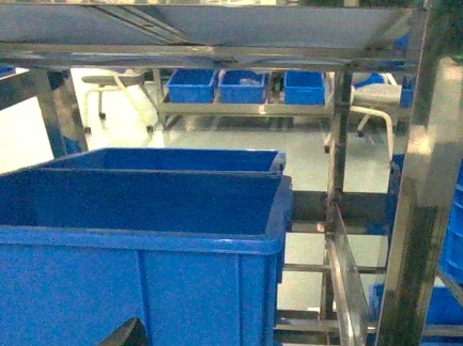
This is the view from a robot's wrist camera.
Question: How far forward of the tool tip is the blue tray at 53,255, along the tool axis?
Answer: about 11.6 in

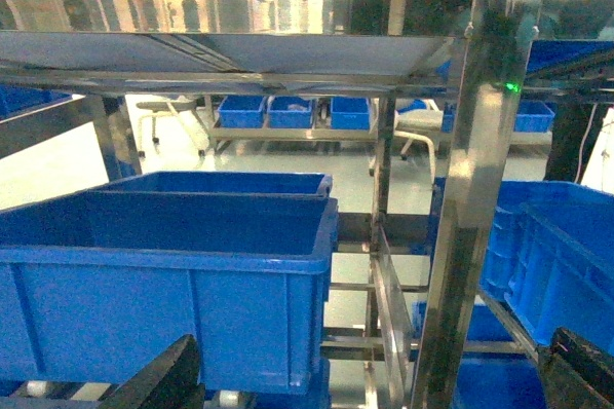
Question: How far forward of the tool tip is the blue tray at 110,274, along the tool axis?
Answer: about 11.6 in

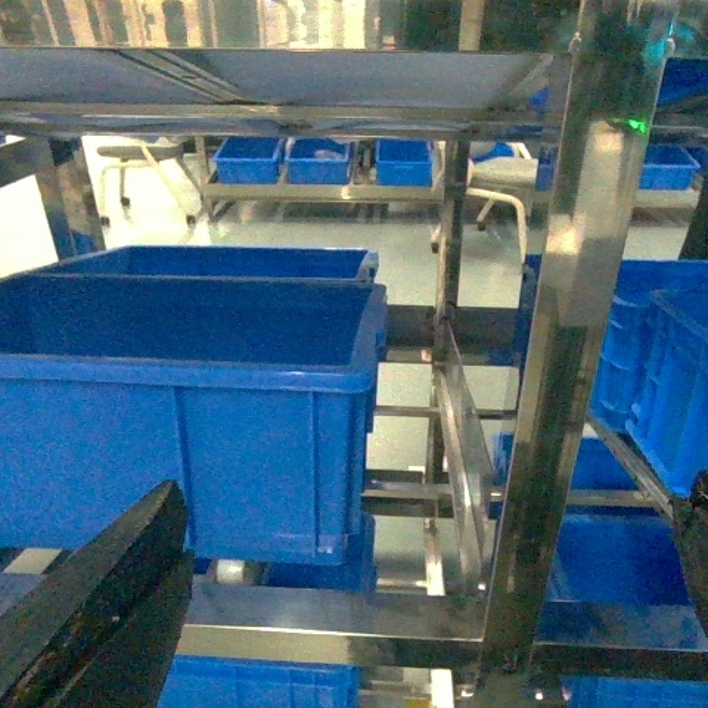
Question: How far forward of the tool tip is the blue tray at 62,394, along the tool axis?
Answer: about 11.6 in

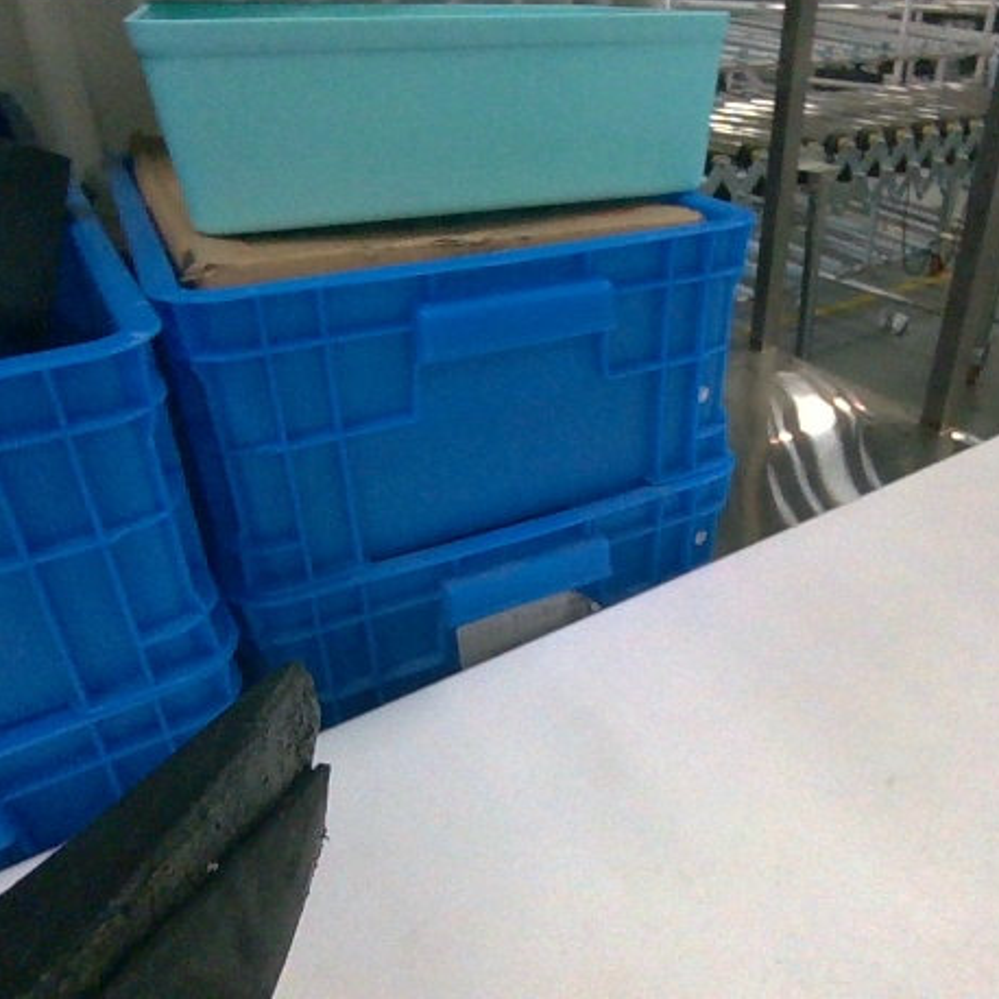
Question: How far forward of the tool tip is the teal tub at 308,114, along the tool axis?
Answer: about 15.7 in

